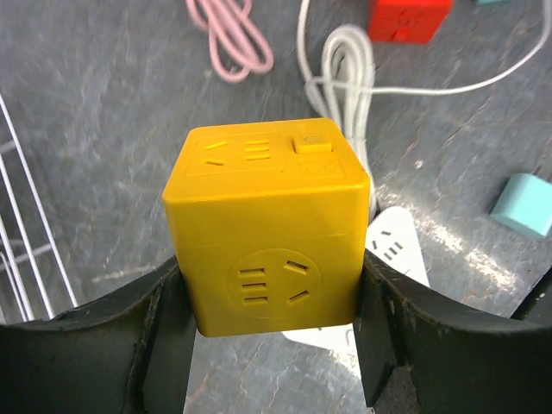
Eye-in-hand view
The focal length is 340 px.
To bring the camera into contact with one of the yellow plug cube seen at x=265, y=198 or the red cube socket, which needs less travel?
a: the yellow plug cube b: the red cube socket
a

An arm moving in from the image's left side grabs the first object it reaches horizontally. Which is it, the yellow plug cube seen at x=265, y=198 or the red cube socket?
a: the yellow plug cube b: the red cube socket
a

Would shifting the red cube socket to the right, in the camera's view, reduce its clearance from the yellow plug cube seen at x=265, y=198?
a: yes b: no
b

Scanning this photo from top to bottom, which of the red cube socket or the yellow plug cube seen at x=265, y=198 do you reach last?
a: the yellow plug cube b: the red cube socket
a

